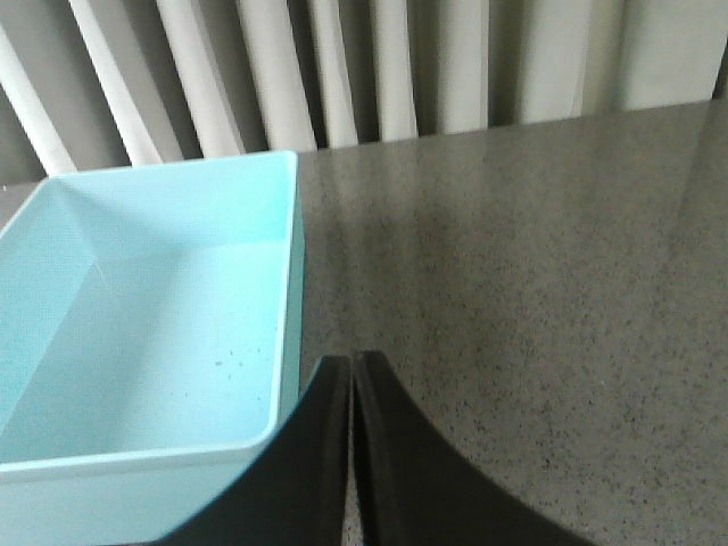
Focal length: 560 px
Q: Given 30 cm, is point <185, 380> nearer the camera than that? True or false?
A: False.
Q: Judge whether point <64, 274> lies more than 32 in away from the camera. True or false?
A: False.
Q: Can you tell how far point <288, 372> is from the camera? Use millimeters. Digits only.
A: 341
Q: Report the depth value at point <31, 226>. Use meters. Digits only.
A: 0.490
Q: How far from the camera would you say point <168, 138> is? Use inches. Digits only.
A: 28.9
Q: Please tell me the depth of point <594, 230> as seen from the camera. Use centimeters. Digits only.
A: 54.1
